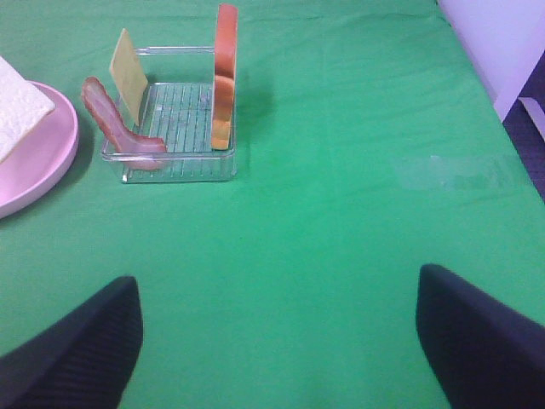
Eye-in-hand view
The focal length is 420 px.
Judged from the camera's view, is the sentence 'the bacon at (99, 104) is not on the gripper's left' true or false?
Answer: False
Sharing only one half of the picture, left or right, which half would mostly leave out the bacon?
Answer: Right
